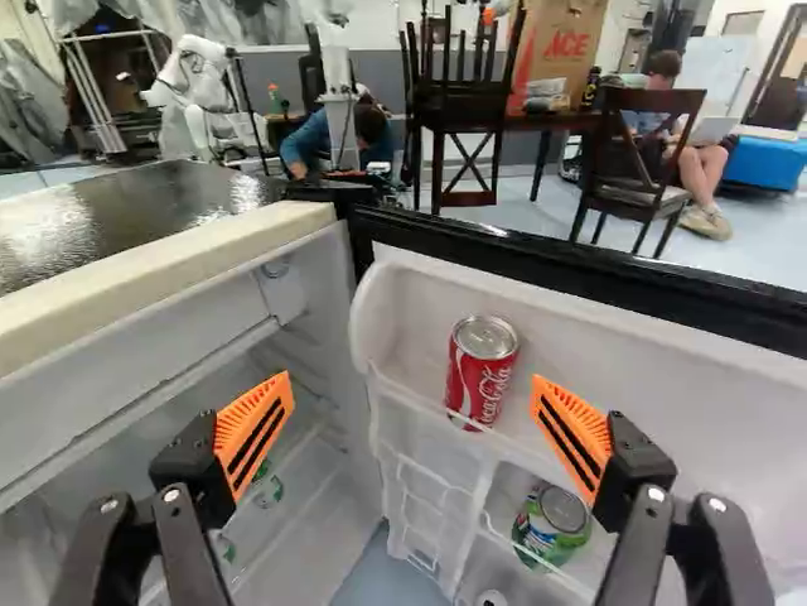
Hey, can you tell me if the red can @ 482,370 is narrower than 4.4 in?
Yes.
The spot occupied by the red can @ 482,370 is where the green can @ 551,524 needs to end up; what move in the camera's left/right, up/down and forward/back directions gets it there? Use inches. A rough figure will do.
Left by 3 in, up by 7 in, back by 3 in.
